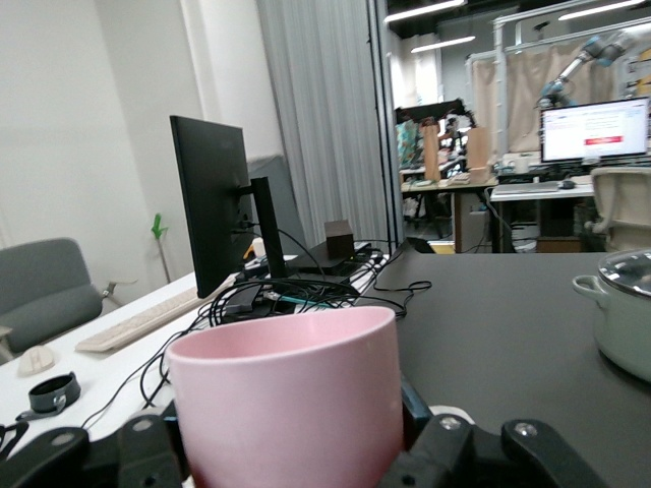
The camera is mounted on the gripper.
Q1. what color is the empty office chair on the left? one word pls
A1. Gray

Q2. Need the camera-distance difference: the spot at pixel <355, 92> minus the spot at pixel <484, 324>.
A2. 1.54 metres.

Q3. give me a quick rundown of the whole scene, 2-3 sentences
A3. A wrist camera view shows a pink cup at the black gripper, above a work area with a white desk and a dark gray tabletop. The desk has a monitor, keyboard, mouse and a tangle of black cables, and a pot with a glass lid sits on the right. In the background there's a cluttered lab area with another monitor, a chair and a robot arm.

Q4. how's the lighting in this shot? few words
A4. Bright indoor lighting, darker in back

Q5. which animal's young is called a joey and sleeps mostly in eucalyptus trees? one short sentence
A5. That's the koala.

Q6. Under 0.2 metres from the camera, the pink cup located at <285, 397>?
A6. Yes.

